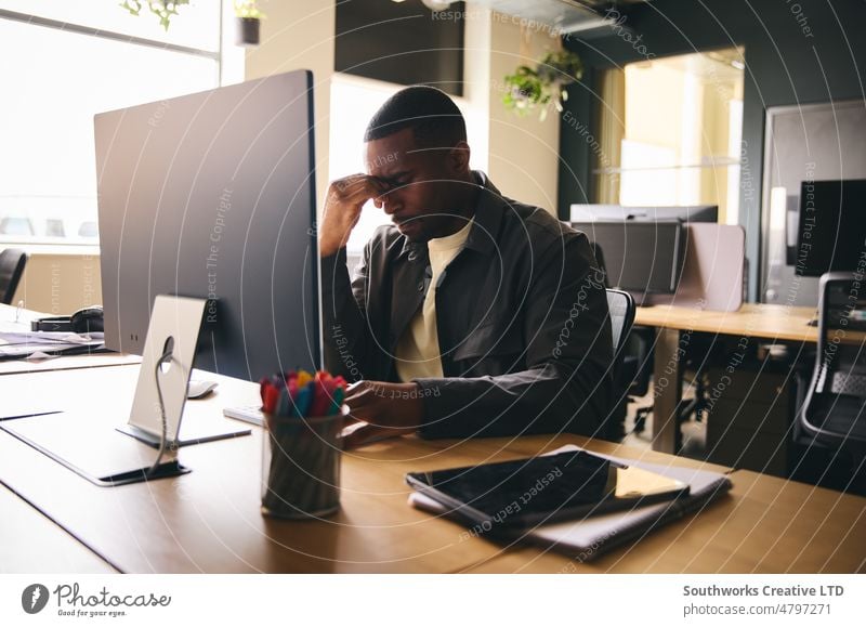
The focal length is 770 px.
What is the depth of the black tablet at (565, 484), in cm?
83.1
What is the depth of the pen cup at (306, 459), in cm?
79.4
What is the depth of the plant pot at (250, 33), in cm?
404.3
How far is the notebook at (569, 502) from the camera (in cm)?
74.9
